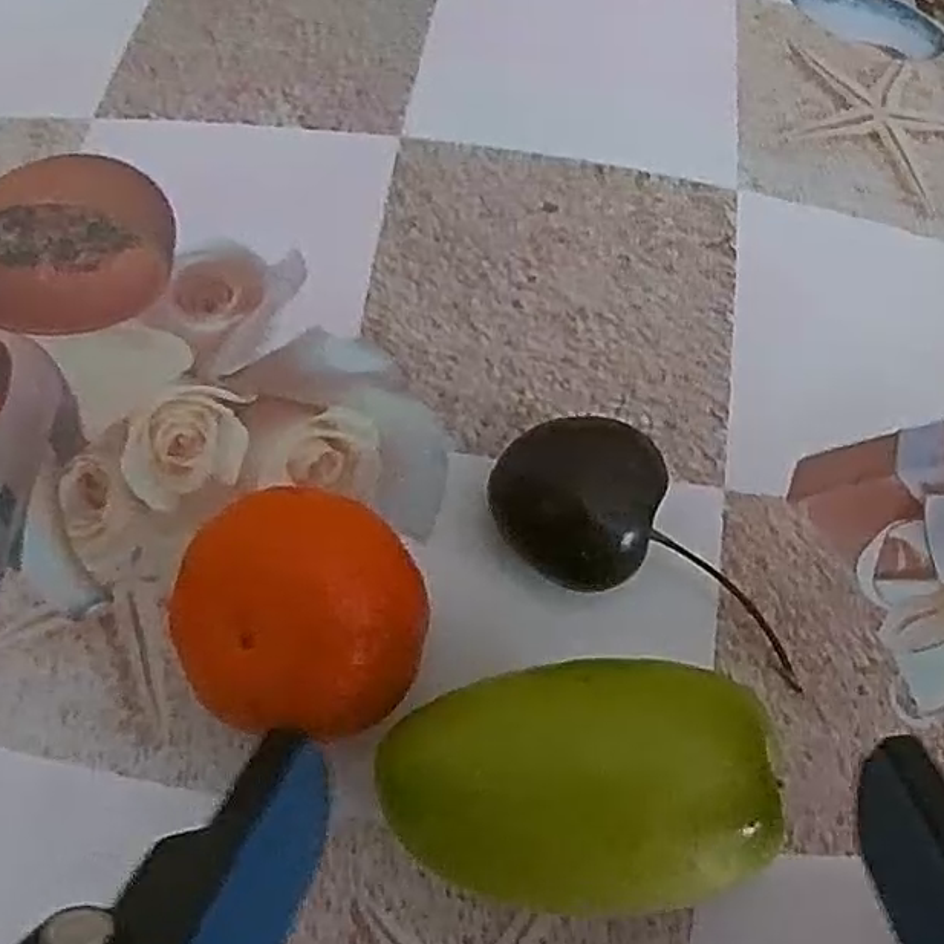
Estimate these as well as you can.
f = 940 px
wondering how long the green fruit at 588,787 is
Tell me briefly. In real life, the green fruit at 588,787 is about 5.1 cm long.
